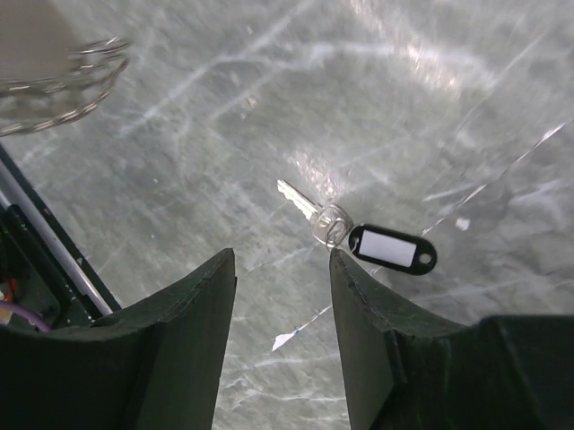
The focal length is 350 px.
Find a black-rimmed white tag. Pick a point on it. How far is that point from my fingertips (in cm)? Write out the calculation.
Where the fingertips would meet: at (280, 257), depth ≈ 14.9 cm
Black-rimmed white tag: at (399, 251), depth ≈ 19.6 cm
Forward = object depth − fingertip depth = 19.6 − 14.9 = 4.7 cm
Right of the fingertips ≈ 6.4 cm
Down from the fingertips ≈ 0.3 cm
Total distance = √(forward² + right² + down²) = √(4.7² + 6.4² + 0.3²) = 7.9 cm
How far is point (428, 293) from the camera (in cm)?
19.6
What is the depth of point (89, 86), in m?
0.274
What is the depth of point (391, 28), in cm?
17.9
